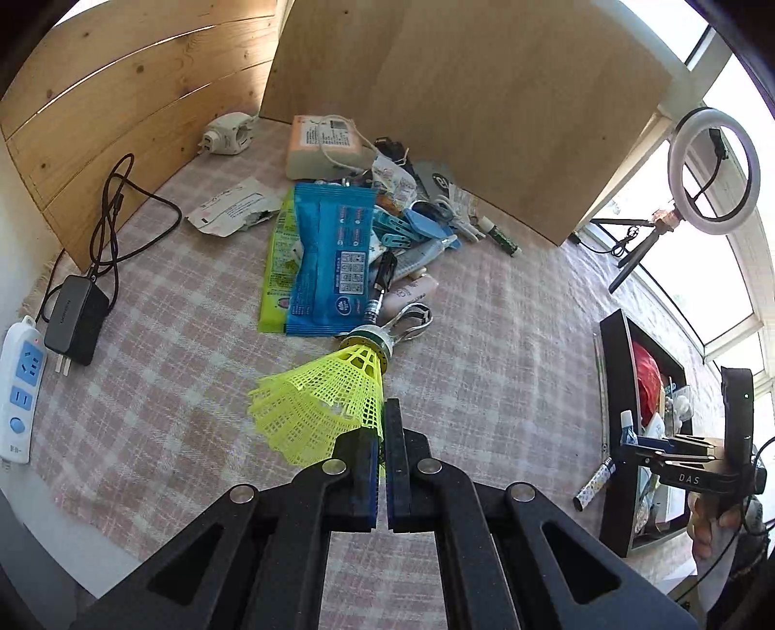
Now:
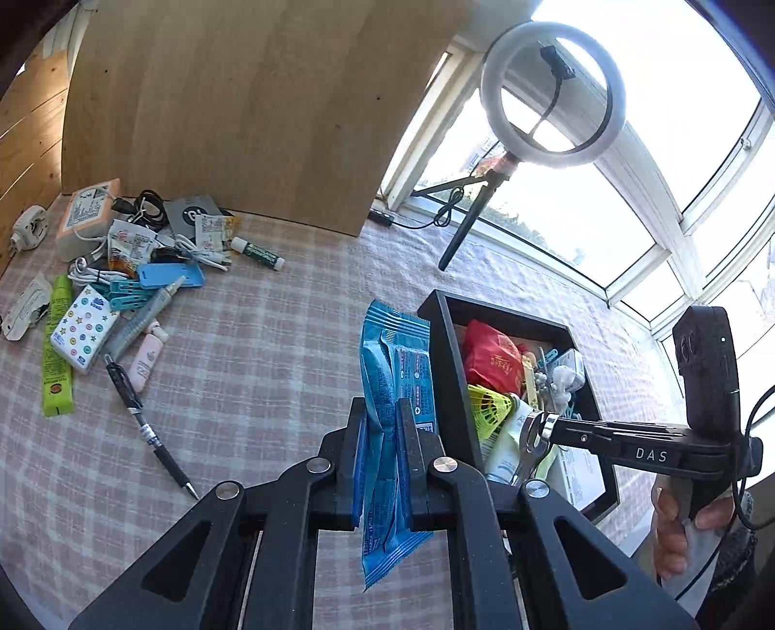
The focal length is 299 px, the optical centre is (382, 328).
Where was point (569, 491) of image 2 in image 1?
[667, 503]
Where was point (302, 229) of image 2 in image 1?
[522, 227]
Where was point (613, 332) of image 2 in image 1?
[704, 387]
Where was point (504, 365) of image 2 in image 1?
[654, 382]
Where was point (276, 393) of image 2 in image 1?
[523, 361]
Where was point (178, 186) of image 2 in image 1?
[416, 150]
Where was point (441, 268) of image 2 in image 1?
[610, 291]
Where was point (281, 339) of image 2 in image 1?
[524, 317]
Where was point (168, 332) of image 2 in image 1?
[436, 281]
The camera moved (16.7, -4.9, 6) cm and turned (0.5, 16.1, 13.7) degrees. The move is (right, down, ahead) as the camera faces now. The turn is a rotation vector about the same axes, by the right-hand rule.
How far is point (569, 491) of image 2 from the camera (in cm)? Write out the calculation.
Match in image 1: (667, 503)
Lens distortion: too large to triangulate
Depth ≈ 28.9 cm
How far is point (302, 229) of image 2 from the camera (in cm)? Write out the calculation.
Match in image 1: (522, 227)
Lens distortion: too large to triangulate
Depth ≈ 39.6 cm
